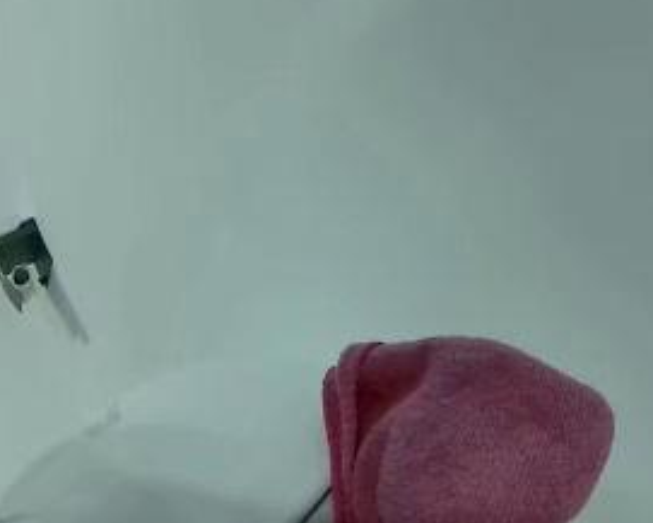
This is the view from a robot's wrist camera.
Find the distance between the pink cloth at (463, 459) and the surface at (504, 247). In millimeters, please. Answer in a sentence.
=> In the real scene, the pink cloth at (463, 459) and the surface at (504, 247) are separated by 191 mm, point to point.
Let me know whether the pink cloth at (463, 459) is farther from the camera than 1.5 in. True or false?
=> True
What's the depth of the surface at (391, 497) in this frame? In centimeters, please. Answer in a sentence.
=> In this image, the depth of the surface at (391, 497) is roughly 7.2 cm.
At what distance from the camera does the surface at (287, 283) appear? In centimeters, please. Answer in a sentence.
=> Measured from the camera, the surface at (287, 283) is 36.3 cm away.
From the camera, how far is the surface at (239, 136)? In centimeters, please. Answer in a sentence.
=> The distance from the camera to the surface at (239, 136) is 34.6 cm.
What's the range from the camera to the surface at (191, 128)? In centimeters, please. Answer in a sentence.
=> The surface at (191, 128) lies at roughly 38.2 cm from the camera.
